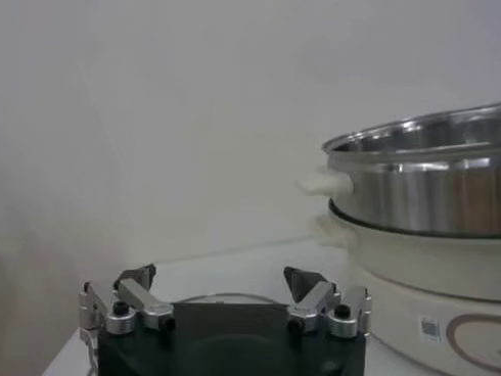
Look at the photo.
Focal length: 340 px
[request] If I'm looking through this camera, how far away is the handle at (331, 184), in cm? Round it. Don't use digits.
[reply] Thirty-four centimetres
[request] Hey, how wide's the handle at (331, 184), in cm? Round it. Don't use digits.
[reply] Six centimetres
